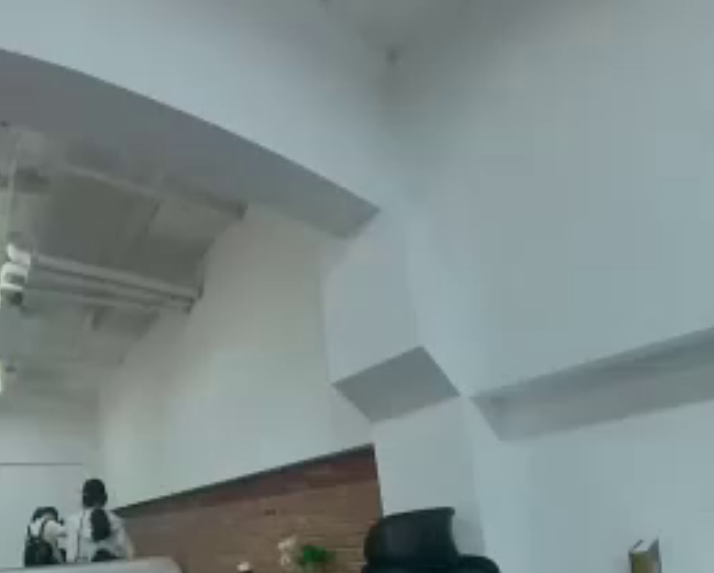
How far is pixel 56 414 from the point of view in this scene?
4.508 metres

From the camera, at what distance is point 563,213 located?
115.0cm

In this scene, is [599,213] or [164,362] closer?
[599,213]

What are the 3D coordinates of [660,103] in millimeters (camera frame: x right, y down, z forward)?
(822, -592, 1043)

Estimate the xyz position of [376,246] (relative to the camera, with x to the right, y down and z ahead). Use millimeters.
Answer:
(62, -132, 1417)

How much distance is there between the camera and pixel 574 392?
1100 mm

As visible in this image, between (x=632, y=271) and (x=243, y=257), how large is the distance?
2221mm

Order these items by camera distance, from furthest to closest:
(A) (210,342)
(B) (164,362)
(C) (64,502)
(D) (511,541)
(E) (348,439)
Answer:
(C) (64,502) → (B) (164,362) → (A) (210,342) → (E) (348,439) → (D) (511,541)

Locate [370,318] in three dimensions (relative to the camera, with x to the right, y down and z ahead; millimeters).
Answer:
(42, 97, 1332)

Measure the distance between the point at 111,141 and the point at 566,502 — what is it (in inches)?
63.58

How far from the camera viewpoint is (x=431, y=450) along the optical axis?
1.195 m

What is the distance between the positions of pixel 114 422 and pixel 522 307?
15.444ft

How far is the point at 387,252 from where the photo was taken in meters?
1.369

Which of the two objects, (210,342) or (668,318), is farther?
(210,342)

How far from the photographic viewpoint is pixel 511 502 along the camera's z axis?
1.101 m

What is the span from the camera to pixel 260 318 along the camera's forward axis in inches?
92.12

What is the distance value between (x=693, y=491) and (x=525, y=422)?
546 millimetres

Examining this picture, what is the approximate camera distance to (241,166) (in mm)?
1249

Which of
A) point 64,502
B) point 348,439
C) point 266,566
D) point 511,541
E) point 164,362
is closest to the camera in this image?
point 511,541

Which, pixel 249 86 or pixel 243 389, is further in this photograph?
pixel 243 389

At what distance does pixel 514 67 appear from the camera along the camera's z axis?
148.7 cm

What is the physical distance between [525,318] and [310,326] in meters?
1.105

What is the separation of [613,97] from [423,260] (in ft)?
2.555
